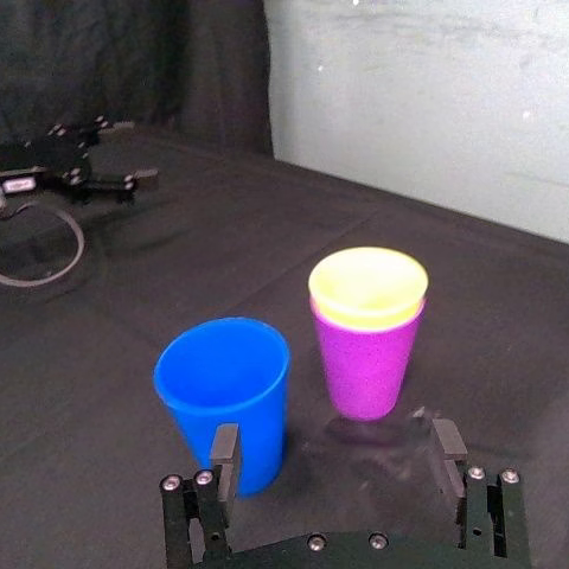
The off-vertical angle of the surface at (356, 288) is 81 degrees.
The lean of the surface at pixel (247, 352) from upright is 4 degrees.
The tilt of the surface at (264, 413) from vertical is 7 degrees.
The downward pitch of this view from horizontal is 34 degrees.
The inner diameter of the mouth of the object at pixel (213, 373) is 6.0 centimeters.
